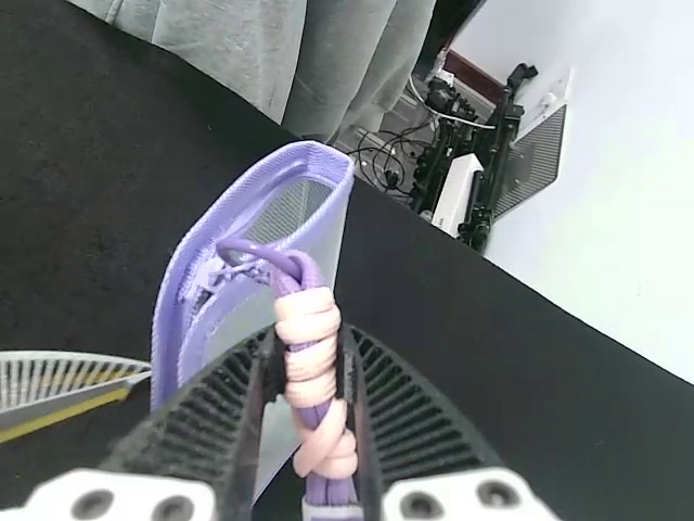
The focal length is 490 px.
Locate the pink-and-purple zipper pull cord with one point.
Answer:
(306,315)

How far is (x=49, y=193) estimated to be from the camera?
345mm

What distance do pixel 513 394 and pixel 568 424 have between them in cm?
6.3

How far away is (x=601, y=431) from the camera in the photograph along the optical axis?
0.460 m

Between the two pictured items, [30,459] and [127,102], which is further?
[127,102]

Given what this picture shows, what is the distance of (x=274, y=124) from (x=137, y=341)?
221 mm

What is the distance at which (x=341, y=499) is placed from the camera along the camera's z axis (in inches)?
5.04

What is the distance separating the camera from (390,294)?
42.7 cm

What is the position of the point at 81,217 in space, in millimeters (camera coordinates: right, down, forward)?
(-183, -27, 347)

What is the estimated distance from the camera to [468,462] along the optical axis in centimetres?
8.5

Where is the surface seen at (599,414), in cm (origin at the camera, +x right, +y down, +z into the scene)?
(24.4, 15.0, 46.6)

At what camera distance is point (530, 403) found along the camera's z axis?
442 mm

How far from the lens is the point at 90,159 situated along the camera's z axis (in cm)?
36.6

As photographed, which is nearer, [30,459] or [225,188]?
[30,459]

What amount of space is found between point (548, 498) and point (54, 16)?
570 millimetres

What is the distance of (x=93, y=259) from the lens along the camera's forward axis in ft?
1.115

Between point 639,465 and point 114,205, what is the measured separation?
1.683ft
